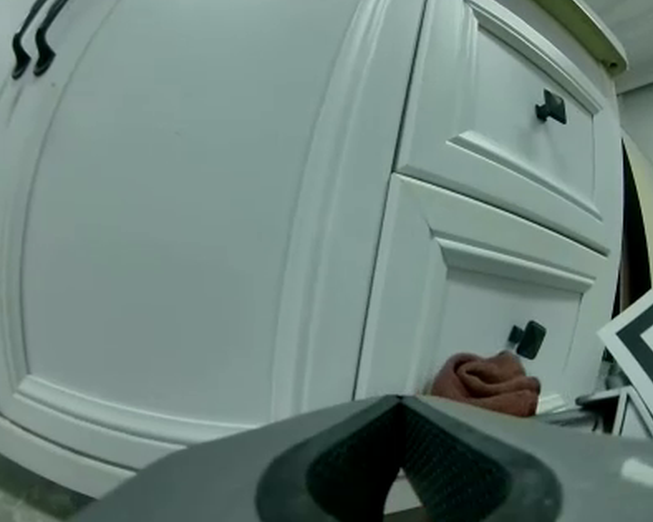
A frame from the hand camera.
[INFO] the surface at (x=527, y=246) camera range (cm): 15.8
[INFO] the surface at (x=314, y=214) camera range (cm): 14.4
[INFO] the surface at (x=421, y=373) camera range (cm): 15.2
[INFO] the surface at (x=522, y=234) camera range (cm): 15.7
[INFO] the surface at (x=551, y=285) camera range (cm): 16.9
[INFO] the surface at (x=395, y=362) camera range (cm): 14.8
[INFO] estimated 3D distance, the surface at (x=395, y=362) to the surface at (x=522, y=234) (cm): 14.2
